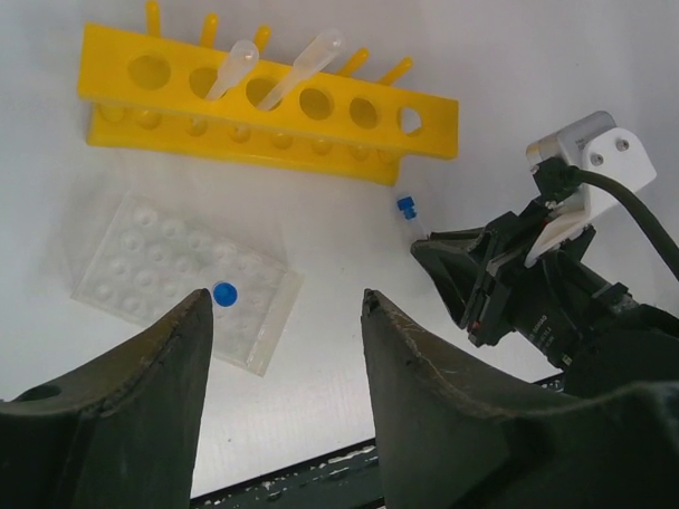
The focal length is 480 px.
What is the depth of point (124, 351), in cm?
9.5
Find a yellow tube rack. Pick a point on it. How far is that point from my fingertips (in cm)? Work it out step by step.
Where the fingertips would meet: at (286, 300), depth: about 14.9 cm
Yellow tube rack: at (330, 132), depth: about 28.5 cm
Forward = object depth - fingertip depth = 28.5 - 14.9 = 13.6 cm
Right of the fingertips: about 2.4 cm
Down from the fingertips: about -8.3 cm
Distance = sqrt(forward^2 + right^2 + down^2) = sqrt(13.6^2 + 2.4^2 + (-8.3)^2) = 16.1 cm
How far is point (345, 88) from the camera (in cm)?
29.0
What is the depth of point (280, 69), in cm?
27.7
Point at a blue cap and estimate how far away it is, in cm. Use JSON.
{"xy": [225, 290], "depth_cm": 26.8}
